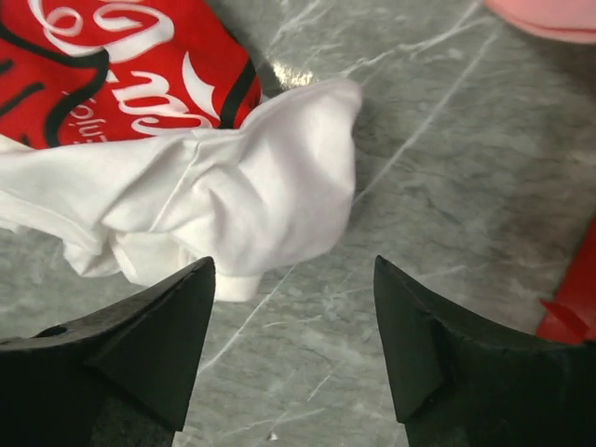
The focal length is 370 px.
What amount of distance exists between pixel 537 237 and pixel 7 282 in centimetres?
41.1

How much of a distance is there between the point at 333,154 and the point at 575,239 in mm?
169

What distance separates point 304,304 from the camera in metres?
0.270

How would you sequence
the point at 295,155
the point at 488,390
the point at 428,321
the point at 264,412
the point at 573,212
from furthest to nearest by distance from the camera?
the point at 264,412 > the point at 573,212 > the point at 295,155 > the point at 428,321 > the point at 488,390

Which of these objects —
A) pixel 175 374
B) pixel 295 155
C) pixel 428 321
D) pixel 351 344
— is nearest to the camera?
pixel 428 321

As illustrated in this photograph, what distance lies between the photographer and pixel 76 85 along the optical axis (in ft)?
0.619

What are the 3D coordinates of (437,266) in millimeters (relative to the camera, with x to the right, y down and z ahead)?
(90, 31, 248)

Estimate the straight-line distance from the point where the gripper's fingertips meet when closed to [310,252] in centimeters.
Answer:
5.0

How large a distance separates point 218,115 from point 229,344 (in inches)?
7.31

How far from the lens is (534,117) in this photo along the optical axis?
0.218m

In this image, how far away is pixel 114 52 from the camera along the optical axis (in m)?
0.185

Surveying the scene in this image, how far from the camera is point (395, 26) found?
0.716 feet

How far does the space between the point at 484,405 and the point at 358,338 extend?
0.218 meters

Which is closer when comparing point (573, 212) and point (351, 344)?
point (573, 212)

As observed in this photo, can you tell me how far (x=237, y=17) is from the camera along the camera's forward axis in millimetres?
230

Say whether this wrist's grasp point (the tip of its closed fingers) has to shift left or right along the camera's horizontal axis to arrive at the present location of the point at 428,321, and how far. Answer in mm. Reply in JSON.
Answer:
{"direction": "right", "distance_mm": 33}

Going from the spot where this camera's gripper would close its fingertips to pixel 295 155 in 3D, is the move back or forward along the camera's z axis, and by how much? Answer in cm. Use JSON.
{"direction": "forward", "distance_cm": 3.5}

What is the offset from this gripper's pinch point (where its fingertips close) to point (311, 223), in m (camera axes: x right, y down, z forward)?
(0.008, -0.018, 0.040)

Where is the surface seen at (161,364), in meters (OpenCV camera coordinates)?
(-0.038, 0.037, 0.095)

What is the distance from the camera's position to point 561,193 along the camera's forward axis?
22.6 centimetres

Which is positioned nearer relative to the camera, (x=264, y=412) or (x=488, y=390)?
(x=488, y=390)

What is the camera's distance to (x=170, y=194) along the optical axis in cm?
17.3

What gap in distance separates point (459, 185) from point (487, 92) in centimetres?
5.8

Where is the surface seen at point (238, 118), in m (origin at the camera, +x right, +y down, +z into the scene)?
(-0.032, -0.050, 0.178)

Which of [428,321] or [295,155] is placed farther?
[295,155]

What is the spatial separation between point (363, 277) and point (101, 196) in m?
0.170

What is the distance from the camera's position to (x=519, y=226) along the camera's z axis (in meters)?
0.234
